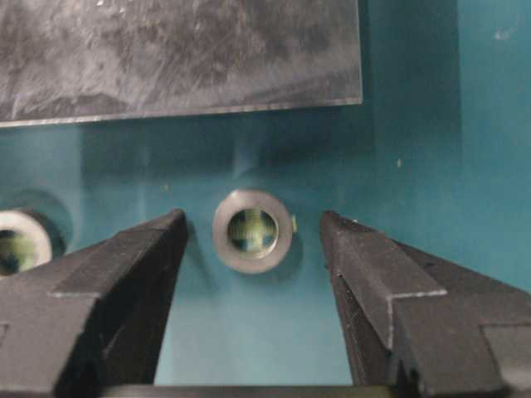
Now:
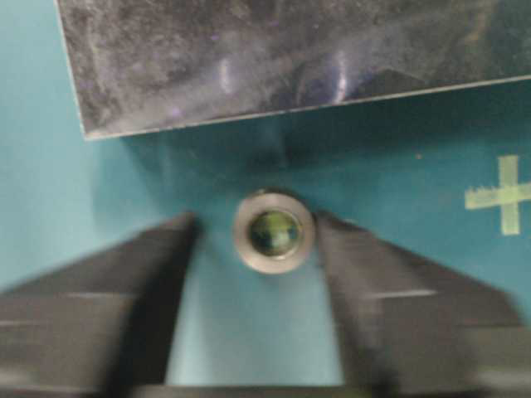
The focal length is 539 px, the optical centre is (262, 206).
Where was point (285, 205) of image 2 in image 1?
[26, 225]
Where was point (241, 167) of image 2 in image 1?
out of view
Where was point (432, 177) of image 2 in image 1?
[181, 207]
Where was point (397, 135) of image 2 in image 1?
[146, 164]
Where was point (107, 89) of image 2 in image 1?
out of view
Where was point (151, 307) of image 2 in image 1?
on the gripper
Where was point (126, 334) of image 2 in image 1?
on the gripper
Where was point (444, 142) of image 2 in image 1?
[191, 174]
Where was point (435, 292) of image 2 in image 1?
on the gripper
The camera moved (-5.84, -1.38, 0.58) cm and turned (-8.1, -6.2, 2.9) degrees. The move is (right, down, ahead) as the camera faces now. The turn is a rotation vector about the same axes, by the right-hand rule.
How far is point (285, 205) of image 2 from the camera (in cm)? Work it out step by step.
Match in image 1: (26, 225)
Lens distortion: small
Corrected for the turn = (26, 225) rotated by (8.1, 6.2, -2.9) degrees = (91, 159)
Disparity in x = 91 - 285 = -194 px
Pixels from centre = 91 - 262 = -171 px
Depth = (focal length * move right - pixels from centre * move ahead) / disparity = (539 * (-5.84) - (-171) * 0.58) / (-194) = (-3147.76 - (-99.18)) / (-194) = -3048.58 / (-194) = 15.7 cm
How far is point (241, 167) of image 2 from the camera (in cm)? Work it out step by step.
Match in image 1: out of view, so can't triangulate
Depth by eye ≈ 16.2 cm
